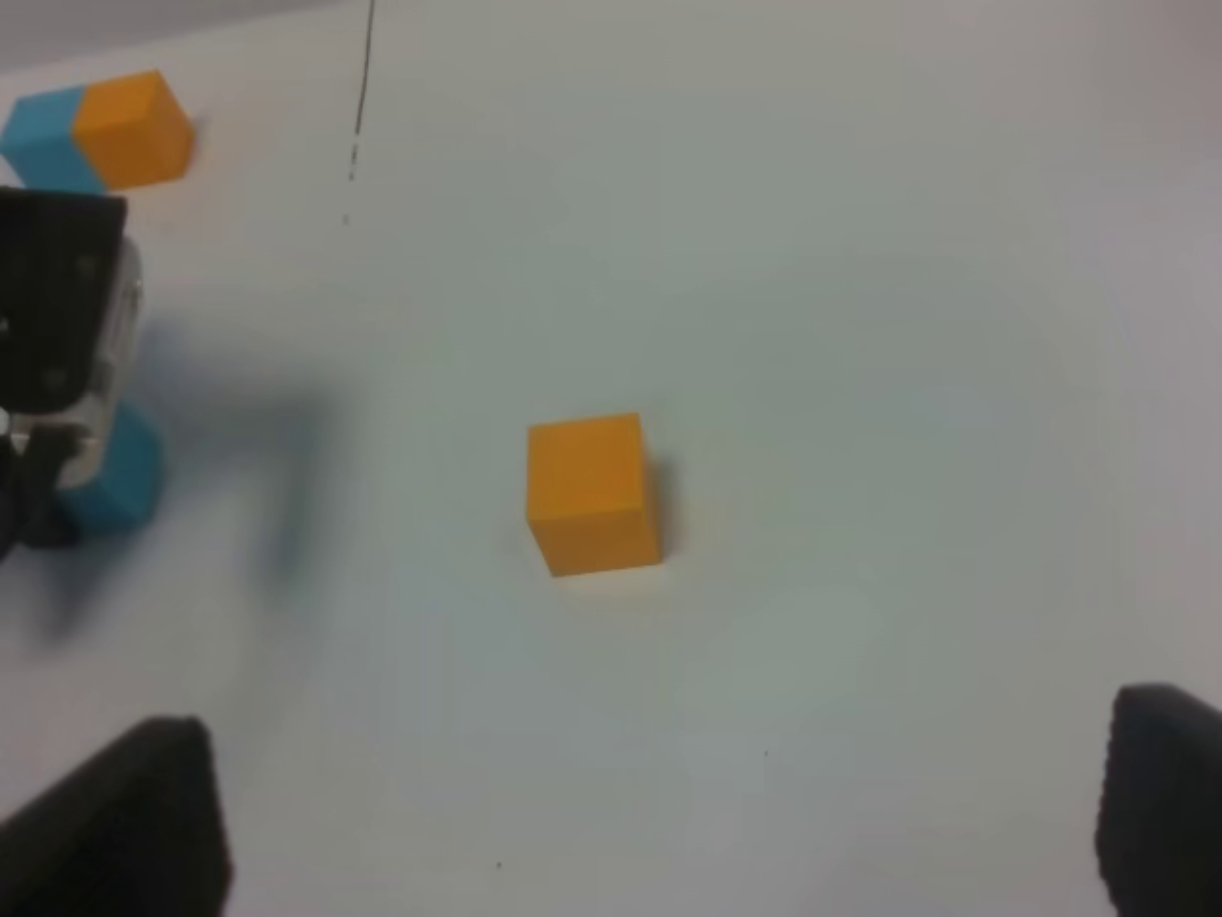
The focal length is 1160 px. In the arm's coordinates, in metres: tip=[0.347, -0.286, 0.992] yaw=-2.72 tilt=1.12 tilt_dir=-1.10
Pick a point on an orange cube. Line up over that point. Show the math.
Orange cube: pixel (594, 493)
Going straight down, the gripper lands: below the image
Offset right in the image: about -0.017 m
Offset up in the image: about 0.156 m
Image right, in the arm's axes = (cos(yaw), sin(yaw)) = (cos(-2.72), sin(-2.72)) = (-0.912, -0.409)
Image up, in the arm's axes = (-sin(yaw), cos(yaw)) = (0.409, -0.912)
Move = offset right * image right + offset up * image up = -0.017 * (-0.912, -0.409) + 0.156 * (0.409, -0.912) = (0.079, -0.135) m
New position = tip + move = (0.347, -0.286) + (0.079, -0.135) = (0.426, -0.421) m
Distance to move = sqrt(0.079^2 + (-0.135)^2) = 0.156 m
Lined up already (within 0.02 m)? 0.156 >= 0.02, so no
